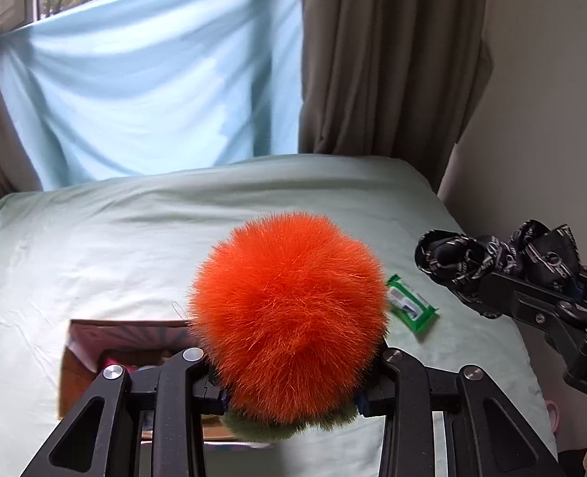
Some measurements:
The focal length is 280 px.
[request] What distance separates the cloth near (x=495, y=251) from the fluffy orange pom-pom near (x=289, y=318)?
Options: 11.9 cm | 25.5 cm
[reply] 11.9 cm
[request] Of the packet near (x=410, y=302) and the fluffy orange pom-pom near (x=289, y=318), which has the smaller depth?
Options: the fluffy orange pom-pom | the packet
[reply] the fluffy orange pom-pom
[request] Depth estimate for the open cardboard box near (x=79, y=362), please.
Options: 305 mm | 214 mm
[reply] 305 mm
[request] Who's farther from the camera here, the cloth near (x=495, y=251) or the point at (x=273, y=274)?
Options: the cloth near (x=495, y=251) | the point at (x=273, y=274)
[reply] the cloth near (x=495, y=251)
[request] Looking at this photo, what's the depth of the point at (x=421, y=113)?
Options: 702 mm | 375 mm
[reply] 702 mm
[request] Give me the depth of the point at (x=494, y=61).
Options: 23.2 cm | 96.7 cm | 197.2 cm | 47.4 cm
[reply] 47.4 cm
